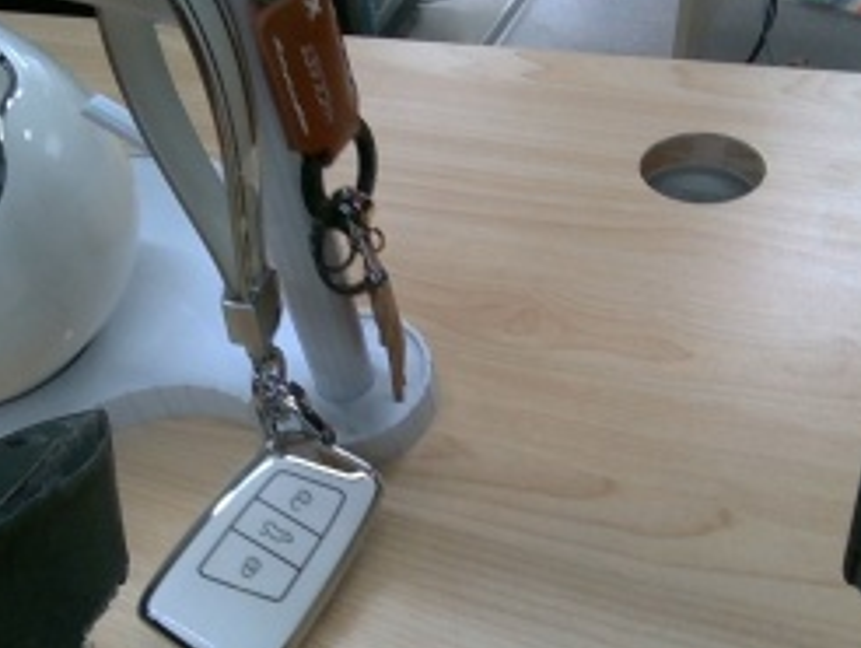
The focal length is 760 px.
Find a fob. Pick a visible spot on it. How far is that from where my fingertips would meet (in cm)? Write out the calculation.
Where the fingertips would meet: pixel (481, 439), depth ≈ 11.2 cm
Fob: pixel (239, 590), depth ≈ 19.5 cm
Ahead = object depth − fingertip depth = 19.5 − 11.2 = 8.3 cm
Right of the fingertips ≈ -5.5 cm
Down from the fingertips ≈ 4.3 cm
Straight-line distance = √(ahead² + right² + down²) = √(8.3² + (-5.5)² + 4.3²) = 10.8 cm
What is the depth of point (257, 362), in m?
0.197
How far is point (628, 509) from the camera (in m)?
0.221
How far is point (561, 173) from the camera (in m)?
0.325
